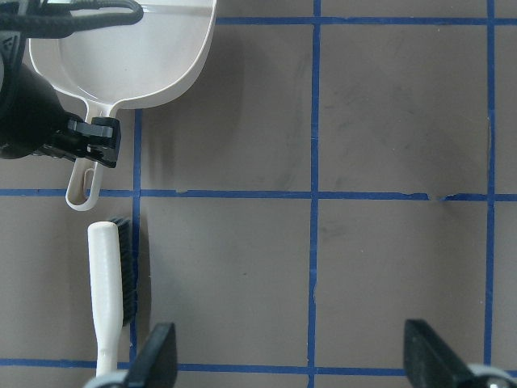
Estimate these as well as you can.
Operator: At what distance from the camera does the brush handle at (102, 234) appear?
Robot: It's 45.7 centimeters away.
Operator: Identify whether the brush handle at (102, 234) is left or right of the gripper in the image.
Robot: It's left for the brush handle at (102, 234).
